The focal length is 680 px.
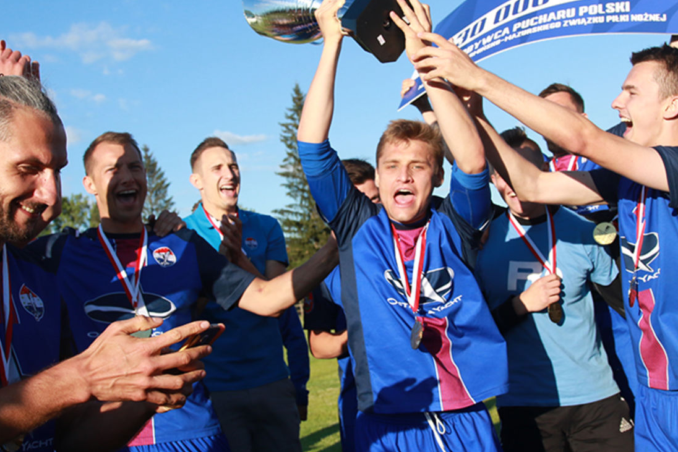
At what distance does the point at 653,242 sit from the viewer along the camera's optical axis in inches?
144

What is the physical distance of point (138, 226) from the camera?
4.35 meters

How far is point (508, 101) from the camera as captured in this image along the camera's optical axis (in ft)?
10.1

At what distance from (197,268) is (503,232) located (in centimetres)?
210

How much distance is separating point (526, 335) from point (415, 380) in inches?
50.8

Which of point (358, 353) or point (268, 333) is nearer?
point (358, 353)

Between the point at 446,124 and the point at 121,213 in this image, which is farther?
the point at 121,213

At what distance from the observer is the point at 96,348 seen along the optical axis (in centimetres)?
205

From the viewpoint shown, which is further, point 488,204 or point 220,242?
point 220,242

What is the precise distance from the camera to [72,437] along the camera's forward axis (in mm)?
2677

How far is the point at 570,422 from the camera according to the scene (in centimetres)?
429

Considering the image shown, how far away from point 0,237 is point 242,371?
286 cm

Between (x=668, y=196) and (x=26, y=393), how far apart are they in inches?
123

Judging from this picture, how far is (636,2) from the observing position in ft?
16.8

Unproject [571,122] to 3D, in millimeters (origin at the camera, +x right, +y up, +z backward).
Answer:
(1038, 461, -3002)

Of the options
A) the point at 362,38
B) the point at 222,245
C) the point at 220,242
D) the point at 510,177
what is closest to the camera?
the point at 362,38

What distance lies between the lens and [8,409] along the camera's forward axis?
6.52 feet

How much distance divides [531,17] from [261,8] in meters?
2.70

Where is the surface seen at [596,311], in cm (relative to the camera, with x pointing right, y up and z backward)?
(196, -65, -514)

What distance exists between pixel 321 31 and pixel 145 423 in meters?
2.20

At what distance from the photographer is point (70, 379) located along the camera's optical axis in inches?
79.8

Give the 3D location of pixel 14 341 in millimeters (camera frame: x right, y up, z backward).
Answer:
(-1209, -428, -2570)

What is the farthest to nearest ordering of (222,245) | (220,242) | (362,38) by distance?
(220,242), (222,245), (362,38)
